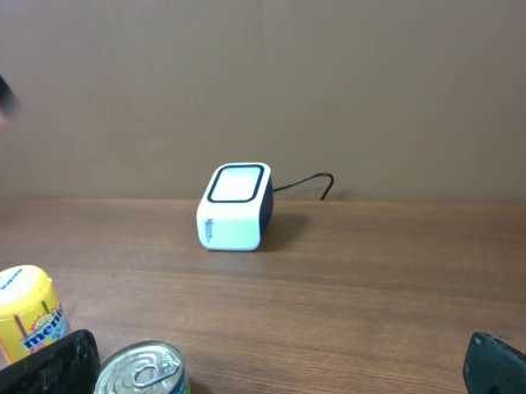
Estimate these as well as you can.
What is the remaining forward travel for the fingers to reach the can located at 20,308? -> about 0.182 metres
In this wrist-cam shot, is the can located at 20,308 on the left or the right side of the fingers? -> left
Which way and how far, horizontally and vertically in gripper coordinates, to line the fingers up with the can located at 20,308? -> left by 0.222 metres, down by 0.138 metres
